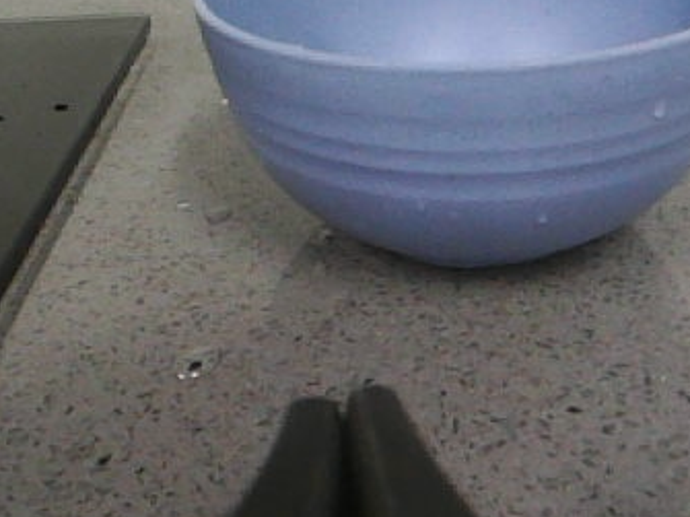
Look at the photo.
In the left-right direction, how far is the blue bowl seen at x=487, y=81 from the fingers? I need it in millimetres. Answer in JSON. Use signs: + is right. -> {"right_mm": 28}
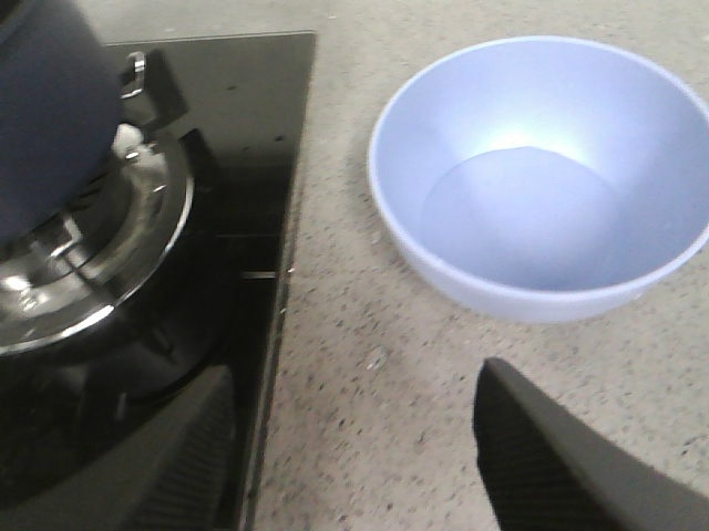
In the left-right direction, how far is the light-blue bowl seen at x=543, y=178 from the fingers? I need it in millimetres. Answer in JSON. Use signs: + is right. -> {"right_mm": 105}
